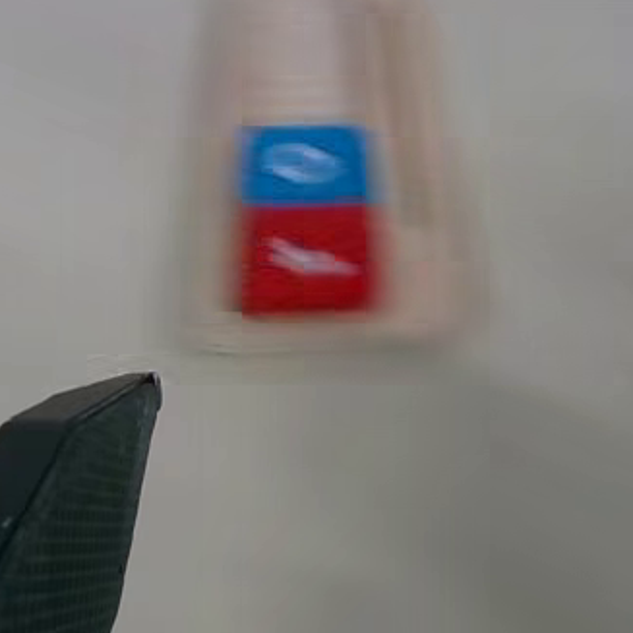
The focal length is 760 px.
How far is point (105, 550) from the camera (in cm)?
8.0
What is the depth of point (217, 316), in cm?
19.0
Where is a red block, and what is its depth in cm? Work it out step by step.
Pixel: (308, 262)
Edges: (242, 261), (374, 259)
Apparent size = √((374 − 242)² + (261 − 259)²) = 132 px
Actual size ≈ 3.4 cm
Depth = focal length × actual size / apparent size = 760 × 3.4 / 132 = 19.6 cm
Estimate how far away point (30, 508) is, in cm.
6.4
